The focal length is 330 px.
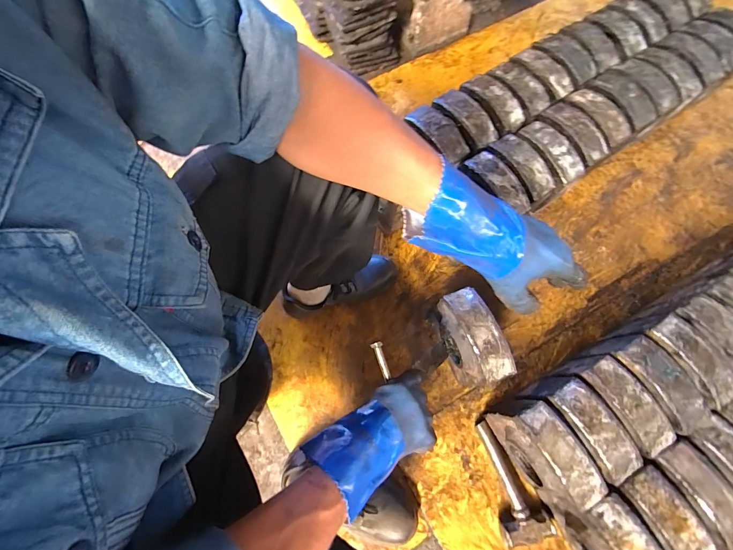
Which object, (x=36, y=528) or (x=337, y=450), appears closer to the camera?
(x=36, y=528)

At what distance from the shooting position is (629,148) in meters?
0.932

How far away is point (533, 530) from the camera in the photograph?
0.632 metres

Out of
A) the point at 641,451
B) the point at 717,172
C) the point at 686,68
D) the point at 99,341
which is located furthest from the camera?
the point at 717,172

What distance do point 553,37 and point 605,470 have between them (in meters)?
0.959

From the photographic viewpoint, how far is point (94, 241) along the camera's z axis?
0.203 m

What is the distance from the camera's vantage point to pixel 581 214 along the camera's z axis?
2.904 feet

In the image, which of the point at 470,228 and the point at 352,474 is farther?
the point at 352,474

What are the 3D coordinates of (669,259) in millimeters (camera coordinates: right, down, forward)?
(778, -39, 839)

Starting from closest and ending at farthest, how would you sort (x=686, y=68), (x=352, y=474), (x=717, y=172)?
(x=352, y=474) < (x=686, y=68) < (x=717, y=172)

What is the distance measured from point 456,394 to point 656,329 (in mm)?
403

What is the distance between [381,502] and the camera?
0.637m

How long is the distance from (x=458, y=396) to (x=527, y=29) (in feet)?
3.903

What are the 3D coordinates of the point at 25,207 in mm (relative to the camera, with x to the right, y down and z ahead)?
(-179, -36, 172)

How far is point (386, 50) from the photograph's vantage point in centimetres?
101.4

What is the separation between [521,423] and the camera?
572 mm

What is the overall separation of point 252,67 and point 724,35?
1.135m

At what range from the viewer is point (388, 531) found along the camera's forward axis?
2.067 feet

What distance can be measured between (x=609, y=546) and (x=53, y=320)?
74.7 centimetres

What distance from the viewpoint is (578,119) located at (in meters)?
0.732

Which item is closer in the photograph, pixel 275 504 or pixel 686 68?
pixel 275 504

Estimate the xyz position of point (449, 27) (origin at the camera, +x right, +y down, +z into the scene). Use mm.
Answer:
(266, -790, 1045)

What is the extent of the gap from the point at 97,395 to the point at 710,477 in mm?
838
